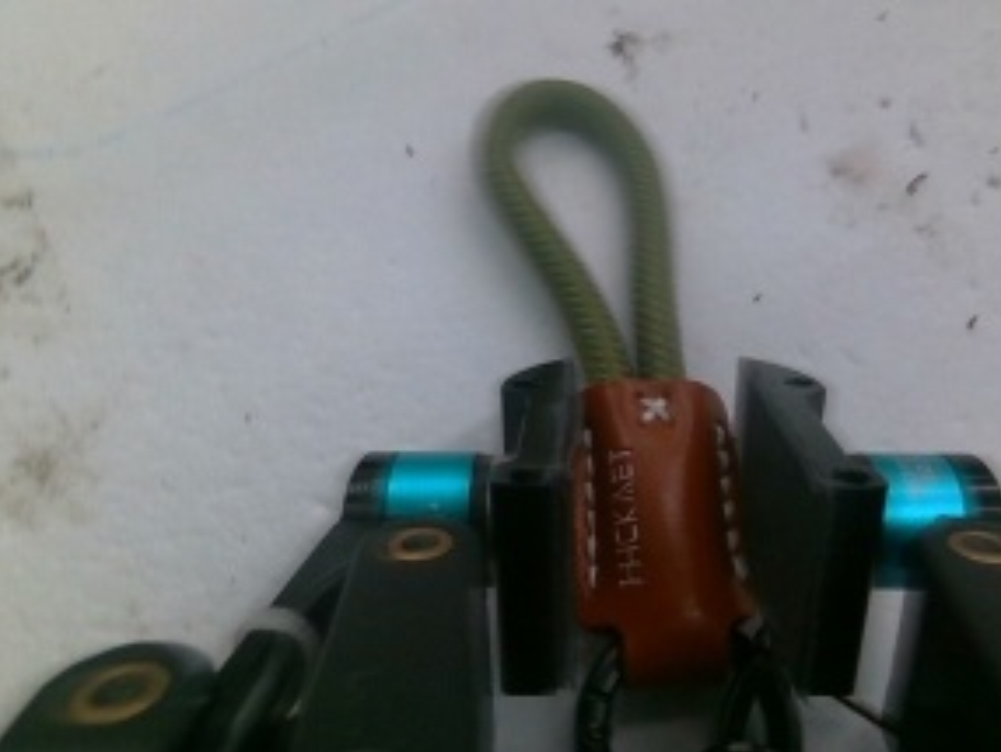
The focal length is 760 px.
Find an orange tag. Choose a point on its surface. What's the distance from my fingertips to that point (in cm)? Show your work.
Where the fingertips would meet: at (653, 470), depth ≈ 11.4 cm
Orange tag: at (663, 596), depth ≈ 8.8 cm
Ahead = object depth − fingertip depth = 8.8 − 11.4 = -2.6 cm
Right of the fingertips ≈ -0.1 cm
Down from the fingertips ≈ 1.3 cm
Straight-line distance = √(ahead² + right² + down²) = √((-2.6)² + (-0.1)² + 1.3²) = 2.9 cm
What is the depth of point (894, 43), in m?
0.152
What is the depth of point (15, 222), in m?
0.135
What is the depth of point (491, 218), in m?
0.134
